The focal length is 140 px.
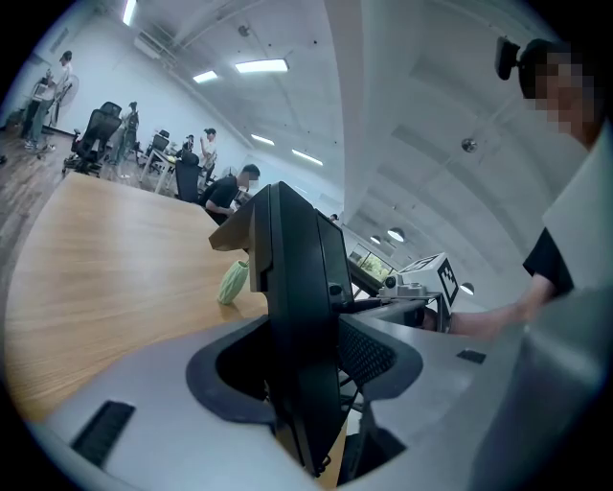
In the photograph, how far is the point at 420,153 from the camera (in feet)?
7.323

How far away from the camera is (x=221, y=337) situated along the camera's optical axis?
0.066 m

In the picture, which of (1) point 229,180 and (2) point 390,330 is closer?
(2) point 390,330

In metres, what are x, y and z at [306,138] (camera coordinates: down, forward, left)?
(-3.212, 3.756, -0.058)

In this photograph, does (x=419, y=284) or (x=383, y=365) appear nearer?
(x=383, y=365)

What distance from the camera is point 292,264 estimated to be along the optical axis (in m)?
0.098

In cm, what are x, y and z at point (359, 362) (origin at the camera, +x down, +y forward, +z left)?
(7.8, 7.7, -3.6)

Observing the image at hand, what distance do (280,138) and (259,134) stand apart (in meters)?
1.033

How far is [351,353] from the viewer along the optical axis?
0.086 m

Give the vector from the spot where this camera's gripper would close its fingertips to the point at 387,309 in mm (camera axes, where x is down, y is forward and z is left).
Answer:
(11, 18, -76)

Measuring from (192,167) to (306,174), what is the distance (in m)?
4.311

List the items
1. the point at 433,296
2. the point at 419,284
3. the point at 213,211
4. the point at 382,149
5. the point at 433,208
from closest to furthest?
the point at 433,296 → the point at 419,284 → the point at 213,211 → the point at 382,149 → the point at 433,208

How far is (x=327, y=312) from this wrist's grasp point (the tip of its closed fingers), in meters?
0.010

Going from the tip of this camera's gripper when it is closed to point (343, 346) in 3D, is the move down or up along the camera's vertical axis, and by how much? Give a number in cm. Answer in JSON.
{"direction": "down", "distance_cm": 2.5}

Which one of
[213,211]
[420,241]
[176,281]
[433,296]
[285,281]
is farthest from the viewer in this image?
[420,241]

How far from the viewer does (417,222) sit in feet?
13.027

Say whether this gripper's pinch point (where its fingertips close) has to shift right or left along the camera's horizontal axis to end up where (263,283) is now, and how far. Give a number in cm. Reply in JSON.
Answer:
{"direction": "left", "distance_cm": 3.6}

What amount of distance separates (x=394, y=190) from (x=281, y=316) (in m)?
4.605

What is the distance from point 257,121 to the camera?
3880 millimetres

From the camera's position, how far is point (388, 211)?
4465 mm

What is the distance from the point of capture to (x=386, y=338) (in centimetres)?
6.3

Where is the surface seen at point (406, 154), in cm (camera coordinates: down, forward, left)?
(-199.5, 248.2, -222.7)

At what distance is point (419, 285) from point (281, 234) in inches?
7.26

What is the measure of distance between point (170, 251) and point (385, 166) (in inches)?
165.10

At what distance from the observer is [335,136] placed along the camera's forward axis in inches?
125.91

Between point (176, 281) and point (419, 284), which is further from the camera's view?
point (176, 281)

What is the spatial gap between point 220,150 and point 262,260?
6.562 m
